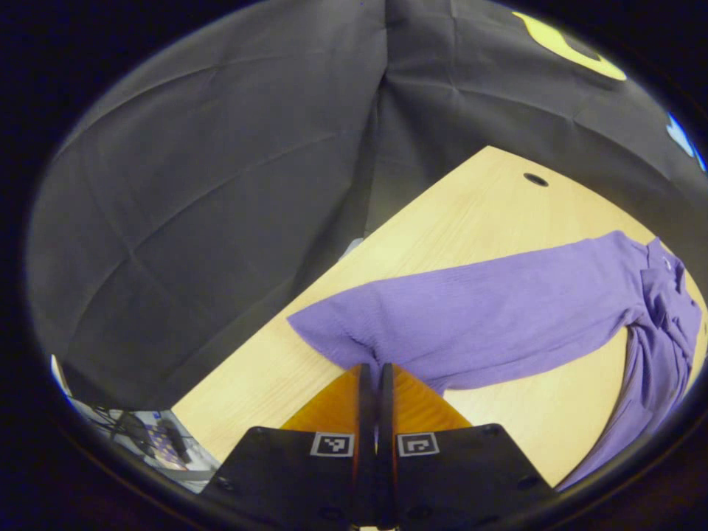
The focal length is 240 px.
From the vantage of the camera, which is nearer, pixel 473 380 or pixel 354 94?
pixel 473 380

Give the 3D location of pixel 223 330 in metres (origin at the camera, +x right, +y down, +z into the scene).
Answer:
(-0.432, 0.233, 0.660)

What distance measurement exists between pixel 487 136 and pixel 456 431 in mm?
808

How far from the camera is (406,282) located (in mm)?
198

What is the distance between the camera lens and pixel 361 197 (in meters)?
0.968

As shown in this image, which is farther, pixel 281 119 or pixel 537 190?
pixel 281 119

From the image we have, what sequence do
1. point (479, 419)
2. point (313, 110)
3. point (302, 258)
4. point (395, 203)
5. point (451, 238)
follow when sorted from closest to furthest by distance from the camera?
point (479, 419) → point (451, 238) → point (313, 110) → point (302, 258) → point (395, 203)

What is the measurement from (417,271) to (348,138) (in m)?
0.734

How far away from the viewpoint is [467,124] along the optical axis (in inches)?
22.32

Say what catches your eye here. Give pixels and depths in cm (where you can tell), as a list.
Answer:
- wooden table [464, 206]: 28.7 cm
- garment [664, 332]
- purple sleeve [487, 317]: 16.4 cm

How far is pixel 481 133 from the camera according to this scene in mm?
554

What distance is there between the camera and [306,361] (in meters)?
0.159

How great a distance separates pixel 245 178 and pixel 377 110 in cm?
61.7

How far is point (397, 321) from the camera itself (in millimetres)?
171

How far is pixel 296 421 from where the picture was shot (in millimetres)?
76

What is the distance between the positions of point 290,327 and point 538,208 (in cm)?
39.9

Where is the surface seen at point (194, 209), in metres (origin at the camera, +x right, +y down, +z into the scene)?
(-0.381, -0.150, 0.452)

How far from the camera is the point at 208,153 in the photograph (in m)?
0.411
